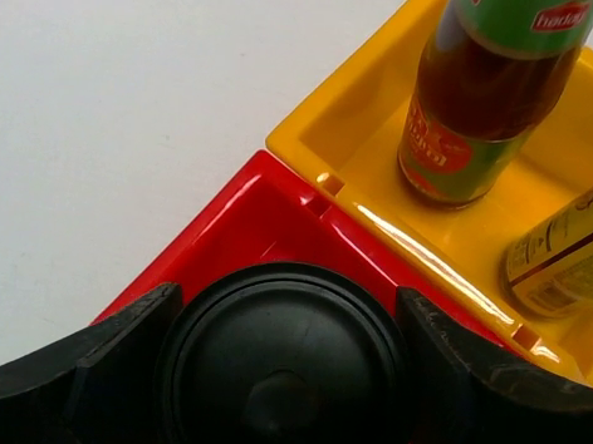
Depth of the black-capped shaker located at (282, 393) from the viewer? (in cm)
9.0 centimetres
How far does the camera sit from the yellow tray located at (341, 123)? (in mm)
226 millimetres
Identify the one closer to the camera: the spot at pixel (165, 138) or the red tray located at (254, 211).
the red tray located at (254, 211)
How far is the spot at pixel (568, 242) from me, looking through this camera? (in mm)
177 millimetres
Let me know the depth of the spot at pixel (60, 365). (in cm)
8.5 centimetres
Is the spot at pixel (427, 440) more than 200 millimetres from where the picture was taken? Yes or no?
no
